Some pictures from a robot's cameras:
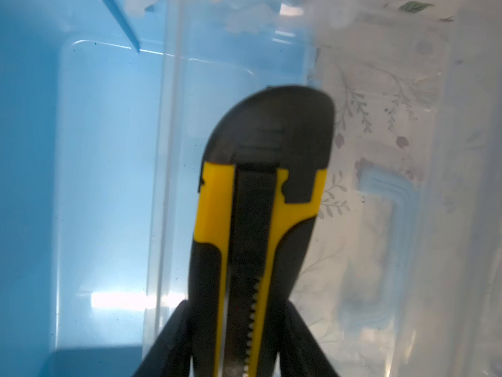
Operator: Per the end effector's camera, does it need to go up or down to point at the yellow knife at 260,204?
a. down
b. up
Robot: b
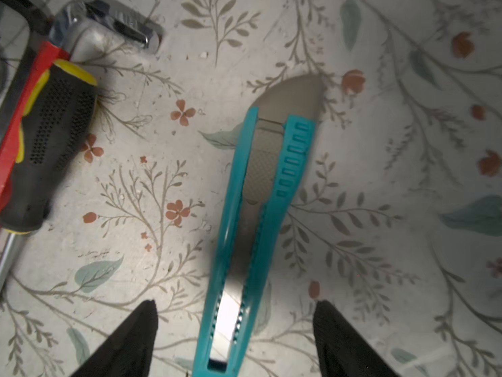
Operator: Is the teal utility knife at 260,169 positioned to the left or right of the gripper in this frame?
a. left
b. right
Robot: b
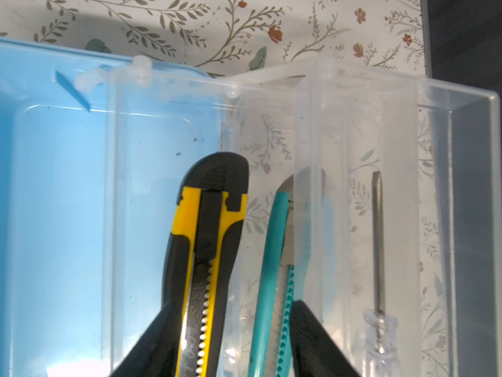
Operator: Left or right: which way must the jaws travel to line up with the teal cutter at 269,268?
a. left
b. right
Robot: b
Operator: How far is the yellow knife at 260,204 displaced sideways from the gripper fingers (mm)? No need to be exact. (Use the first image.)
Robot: Right: 8 millimetres.
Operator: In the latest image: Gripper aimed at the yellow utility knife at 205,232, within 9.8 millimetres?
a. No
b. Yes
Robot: a
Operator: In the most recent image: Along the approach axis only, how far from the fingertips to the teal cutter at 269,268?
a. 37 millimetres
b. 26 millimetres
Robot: a
